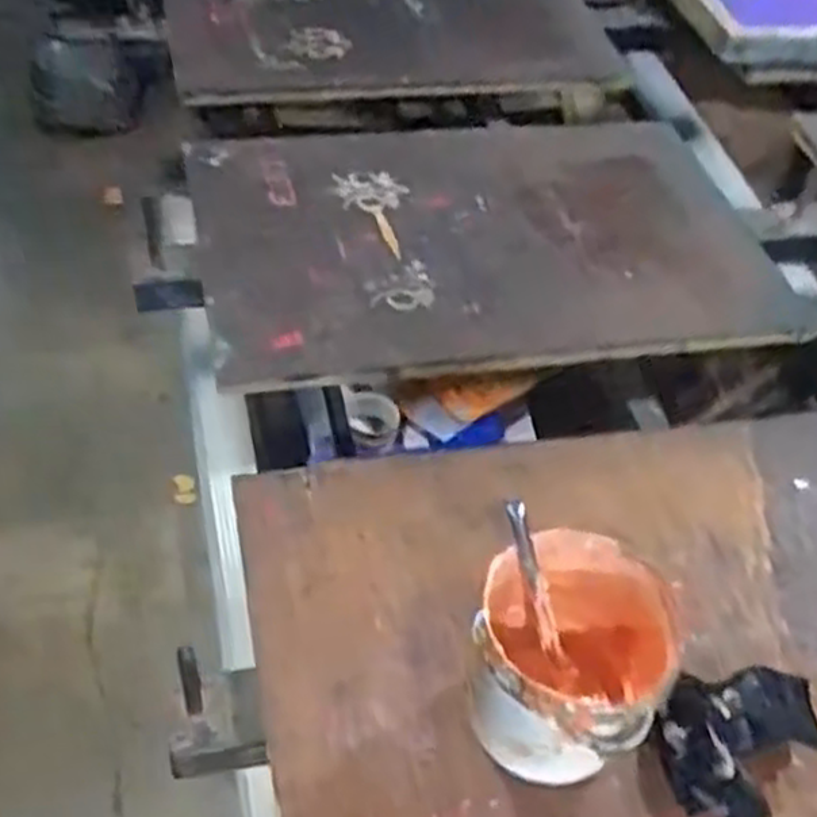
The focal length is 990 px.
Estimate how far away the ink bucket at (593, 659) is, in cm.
64.5
